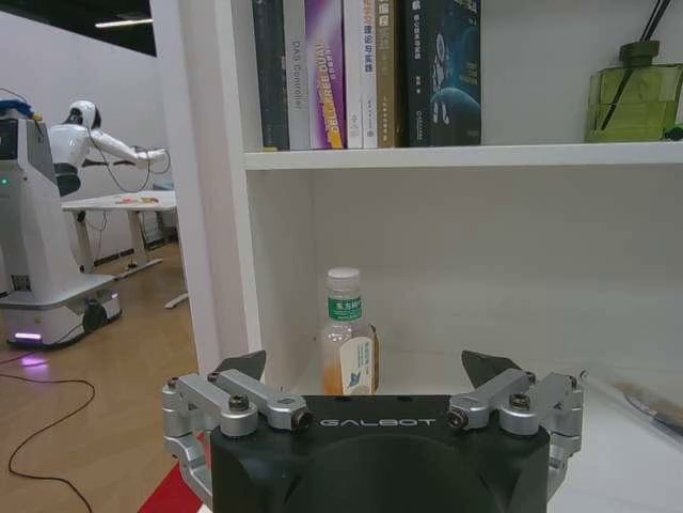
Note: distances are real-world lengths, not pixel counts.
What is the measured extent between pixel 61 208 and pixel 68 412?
4.030 feet

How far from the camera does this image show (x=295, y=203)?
23.92 inches

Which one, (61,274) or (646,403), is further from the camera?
(61,274)

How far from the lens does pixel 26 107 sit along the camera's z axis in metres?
2.255

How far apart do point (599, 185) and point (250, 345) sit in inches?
20.76

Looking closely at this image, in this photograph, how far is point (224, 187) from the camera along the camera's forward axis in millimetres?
723

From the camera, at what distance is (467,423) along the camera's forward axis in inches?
5.49

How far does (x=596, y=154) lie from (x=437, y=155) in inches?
5.42

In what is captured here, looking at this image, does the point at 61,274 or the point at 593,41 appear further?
the point at 61,274

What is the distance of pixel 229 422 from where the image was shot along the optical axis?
136 mm

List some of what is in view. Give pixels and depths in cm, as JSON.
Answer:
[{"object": "small bottle", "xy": [347, 347], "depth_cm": 49.8}]

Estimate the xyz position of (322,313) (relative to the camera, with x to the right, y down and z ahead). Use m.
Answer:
(-0.037, 0.092, 0.746)

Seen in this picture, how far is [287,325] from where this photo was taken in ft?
1.939

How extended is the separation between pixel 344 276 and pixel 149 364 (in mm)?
2126

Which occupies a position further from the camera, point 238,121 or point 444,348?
point 444,348

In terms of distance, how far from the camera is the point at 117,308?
2.873 metres

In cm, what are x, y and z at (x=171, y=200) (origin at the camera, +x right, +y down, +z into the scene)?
(-132.4, -47.3, 321.3)

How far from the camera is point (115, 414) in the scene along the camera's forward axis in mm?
1840
